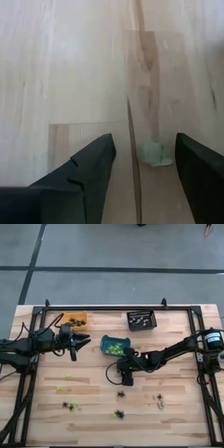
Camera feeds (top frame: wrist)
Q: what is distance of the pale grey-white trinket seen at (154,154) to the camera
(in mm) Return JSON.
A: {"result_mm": 103}
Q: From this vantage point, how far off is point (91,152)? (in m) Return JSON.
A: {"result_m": 0.083}
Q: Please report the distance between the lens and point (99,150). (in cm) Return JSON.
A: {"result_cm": 8.4}
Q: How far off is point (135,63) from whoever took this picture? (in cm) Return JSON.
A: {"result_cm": 11.9}
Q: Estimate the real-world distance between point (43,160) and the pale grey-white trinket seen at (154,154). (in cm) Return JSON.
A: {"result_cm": 5.4}
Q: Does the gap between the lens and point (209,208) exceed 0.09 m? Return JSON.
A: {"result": false}
